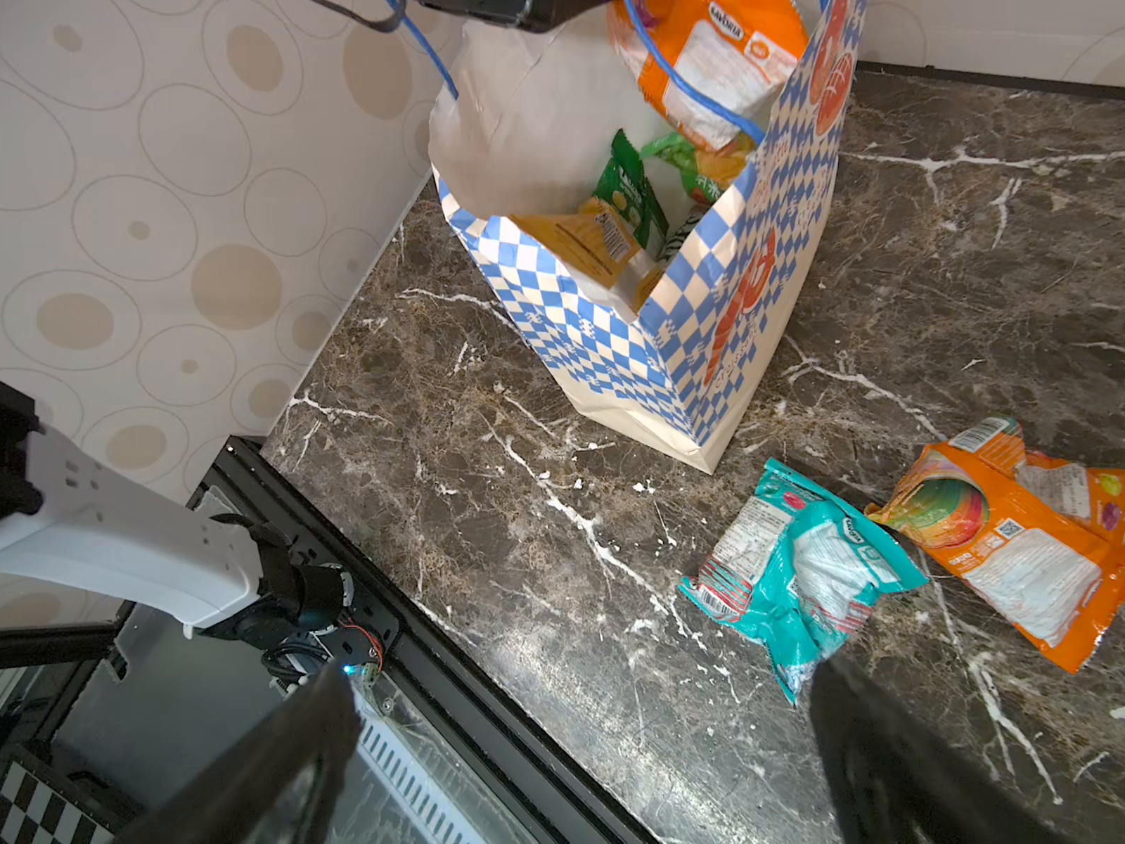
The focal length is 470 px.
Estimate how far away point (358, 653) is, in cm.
49.0
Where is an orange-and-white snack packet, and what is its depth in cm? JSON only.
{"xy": [709, 58], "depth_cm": 26.4}
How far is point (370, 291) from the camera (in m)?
0.672
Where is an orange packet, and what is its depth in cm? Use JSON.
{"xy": [1021, 540], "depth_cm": 30.6}
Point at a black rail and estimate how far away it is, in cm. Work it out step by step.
Location: (464, 665)
Endpoints: (399, 687), (449, 636)
Size in the image = sqrt((449 - 399)**2 + (687 - 636)**2) = 71 px
True size ~ 6.8 cm
Distance from the camera = focal length * true size / size in the image = 470 * 6.8 / 71 = 45.0 cm
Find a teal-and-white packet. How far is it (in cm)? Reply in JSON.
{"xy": [804, 577], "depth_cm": 35.7}
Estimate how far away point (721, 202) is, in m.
0.224
